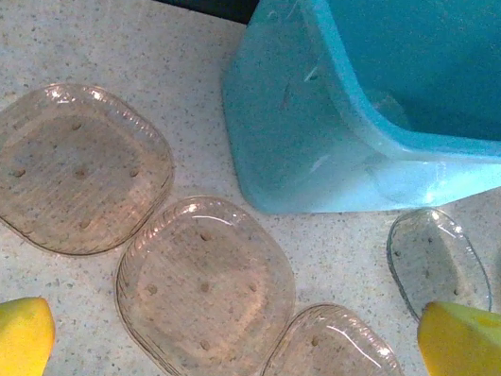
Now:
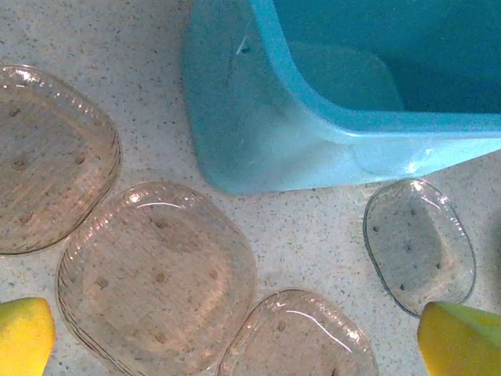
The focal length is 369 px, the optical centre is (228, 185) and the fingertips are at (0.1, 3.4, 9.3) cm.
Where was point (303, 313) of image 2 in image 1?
[336, 328]
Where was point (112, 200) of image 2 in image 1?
[164, 212]
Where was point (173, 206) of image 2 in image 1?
[217, 220]
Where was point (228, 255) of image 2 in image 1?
[266, 270]
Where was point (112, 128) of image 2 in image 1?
[165, 145]
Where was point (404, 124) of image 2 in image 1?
[448, 145]
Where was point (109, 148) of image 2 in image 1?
[160, 164]
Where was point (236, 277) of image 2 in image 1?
[274, 291]
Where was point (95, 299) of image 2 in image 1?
[145, 304]
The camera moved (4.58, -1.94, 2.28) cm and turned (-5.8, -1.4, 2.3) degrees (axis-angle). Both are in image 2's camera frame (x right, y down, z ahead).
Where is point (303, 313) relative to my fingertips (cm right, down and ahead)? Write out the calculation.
Match in image 1: (336, 328)
Lens distortion: small
Corrected for the turn = (336, 328) rotated by (5.8, 1.4, -2.3) degrees = (347, 283)
Shift in x = 347 - 303 = 44 px
Pixels from centre = 347 - 228 = 119 px
Depth = (focal length · move right - pixels from centre · move ahead) / shift = (369 · 4.58 - 119 · 2.28) / 44 = (1690.02 - 271.32) / 44 = 1418.7 / 44 = 32.2 cm
Right of the camera = (x - centre x) · depth / focal length = (303 - 228) · 32.2 / 369 = 6.5 cm
Down from the camera = (y - centre y) · depth / focal length = (313 - 185) · 32.2 / 369 = 11.2 cm
From the fingertips = (right, down, depth) - fingertips = (6.5, 11.2, 32.2) - (0.1, 3.4, 9.3) = (6.4, 7.8, 22.9) cm
Would closing now pinch that exact spot? no
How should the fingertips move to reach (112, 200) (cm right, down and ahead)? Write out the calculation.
Match in image 1: (164, 212)
Lens distortion: small
Corrected for the turn = (164, 212) rotated by (5.8, 1.4, -2.3) degrees = (174, 177)
Shift in x = 174 - 112 = 62 px
Pixels from centre = 174 - 228 = -54 px
Depth = (focal length · move right - pixels from centre · move ahead) / shift = (369 · 4.58 - (-54) · 2.28) / 62 = (1690.02 - (-123.12)) / 62 = 1813.14 / 62 = 29.2 cm
Right of the camera = (x - centre x) · depth / focal length = (112 - 228) · 29.2 / 369 = -9.2 cm
Down from the camera = (y - centre y) · depth / focal length = (200 - 185) · 29.2 / 369 = 1.2 cm
From the fingertips = (right, down, depth) - fingertips = (-9.2, 1.2, 29.2) - (0.1, 3.4, 9.3) = (-9.3, -2.2, 19.9) cm
Would closing now pinch that exact spot? no
